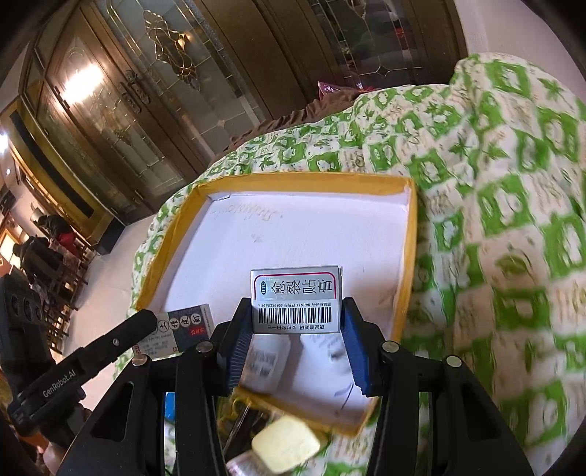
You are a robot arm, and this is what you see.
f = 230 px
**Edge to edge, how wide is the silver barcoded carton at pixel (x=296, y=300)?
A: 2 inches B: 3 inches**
A: 2 inches

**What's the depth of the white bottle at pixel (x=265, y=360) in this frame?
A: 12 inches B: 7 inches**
B: 7 inches

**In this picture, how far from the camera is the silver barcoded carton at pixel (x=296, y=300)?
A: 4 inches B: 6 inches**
A: 4 inches

